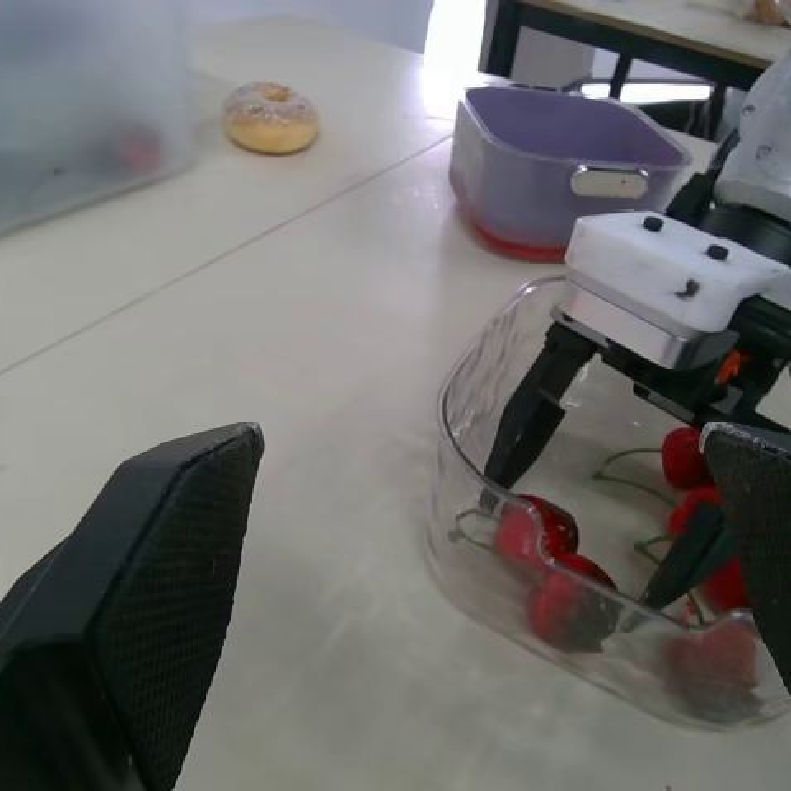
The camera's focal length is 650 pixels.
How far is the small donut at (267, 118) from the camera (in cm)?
51.7
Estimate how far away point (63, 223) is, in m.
0.409
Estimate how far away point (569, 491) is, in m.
0.281
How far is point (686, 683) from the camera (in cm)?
21.3
